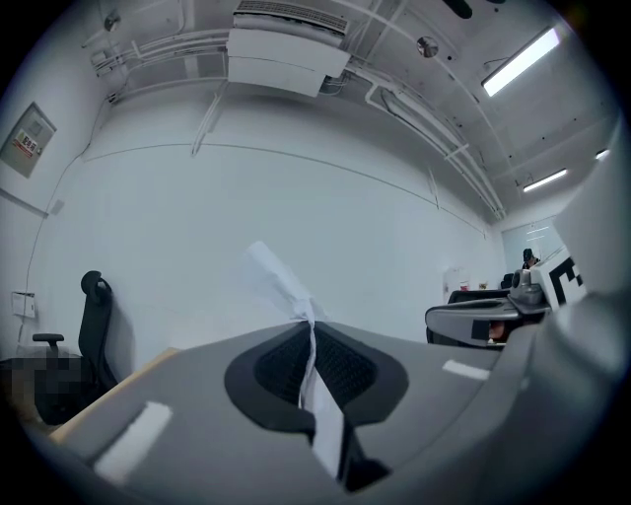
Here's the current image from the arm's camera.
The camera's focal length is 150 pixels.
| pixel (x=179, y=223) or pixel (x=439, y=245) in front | Pixel (x=179, y=223) |
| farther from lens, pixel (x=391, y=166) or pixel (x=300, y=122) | Pixel (x=391, y=166) |
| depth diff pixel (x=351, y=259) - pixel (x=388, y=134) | -616 mm |
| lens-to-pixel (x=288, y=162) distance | 1027 mm |
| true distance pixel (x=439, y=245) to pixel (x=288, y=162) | 1864 mm |
